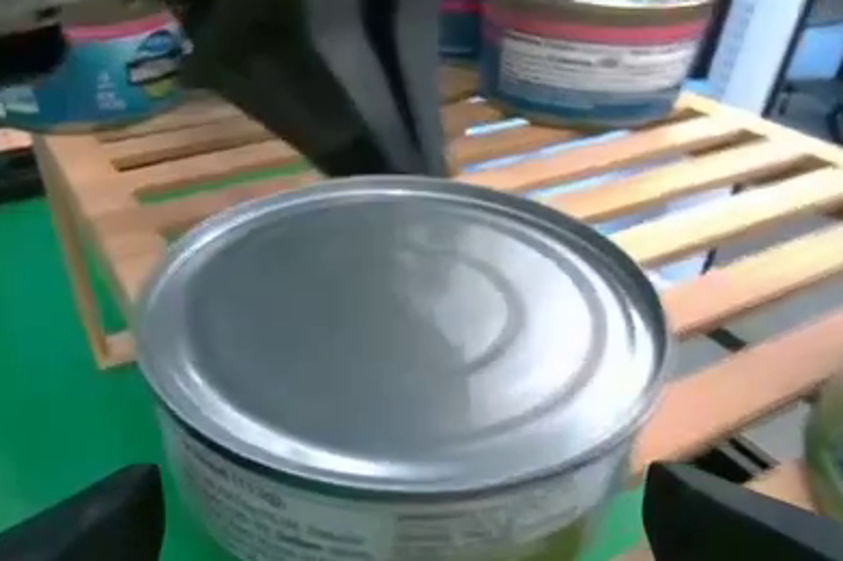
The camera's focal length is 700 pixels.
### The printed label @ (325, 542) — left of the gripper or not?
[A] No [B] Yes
B

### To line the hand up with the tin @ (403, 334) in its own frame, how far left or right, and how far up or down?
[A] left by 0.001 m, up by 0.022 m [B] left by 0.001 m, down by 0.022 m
A

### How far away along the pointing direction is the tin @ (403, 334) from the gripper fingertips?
0.011 m

